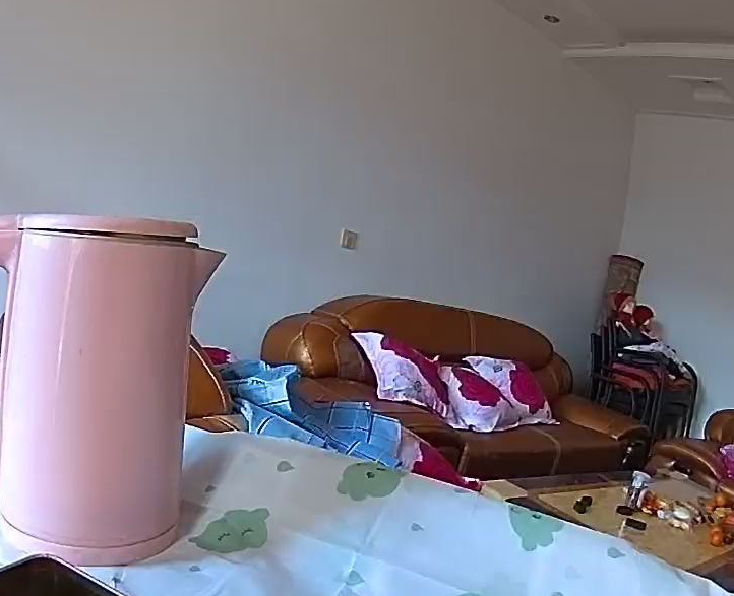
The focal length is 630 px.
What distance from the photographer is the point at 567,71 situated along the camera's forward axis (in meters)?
4.059

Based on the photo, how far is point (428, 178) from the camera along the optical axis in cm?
339.5

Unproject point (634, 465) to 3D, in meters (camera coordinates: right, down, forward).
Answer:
(1.550, 0.851, 3.236)

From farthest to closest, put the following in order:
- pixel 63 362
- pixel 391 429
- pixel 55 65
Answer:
1. pixel 55 65
2. pixel 391 429
3. pixel 63 362

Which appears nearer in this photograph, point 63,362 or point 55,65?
point 63,362

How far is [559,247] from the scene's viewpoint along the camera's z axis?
4.170 metres

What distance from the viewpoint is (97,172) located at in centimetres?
233.8

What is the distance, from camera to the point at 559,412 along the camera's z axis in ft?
11.072

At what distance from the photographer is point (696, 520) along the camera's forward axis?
175.6 centimetres

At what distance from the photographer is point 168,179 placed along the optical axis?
2525 mm

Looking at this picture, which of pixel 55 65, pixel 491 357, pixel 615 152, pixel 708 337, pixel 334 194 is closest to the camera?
pixel 55 65

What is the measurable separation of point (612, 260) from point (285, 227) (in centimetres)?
285.3

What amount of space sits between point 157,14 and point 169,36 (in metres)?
0.114

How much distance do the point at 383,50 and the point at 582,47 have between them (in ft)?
5.475

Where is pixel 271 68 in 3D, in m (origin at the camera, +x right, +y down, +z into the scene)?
(-0.393, -1.090, 2.766)

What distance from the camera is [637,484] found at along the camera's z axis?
1.789 meters

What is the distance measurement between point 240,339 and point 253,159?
0.831m

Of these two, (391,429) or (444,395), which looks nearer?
(391,429)

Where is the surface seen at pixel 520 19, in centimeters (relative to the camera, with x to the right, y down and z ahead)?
(103.9, -186.1, 373.8)

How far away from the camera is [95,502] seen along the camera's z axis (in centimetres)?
35.6

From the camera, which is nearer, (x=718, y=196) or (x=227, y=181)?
(x=227, y=181)

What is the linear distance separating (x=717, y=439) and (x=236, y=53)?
3.377 metres

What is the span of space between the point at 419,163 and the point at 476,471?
1.703 meters
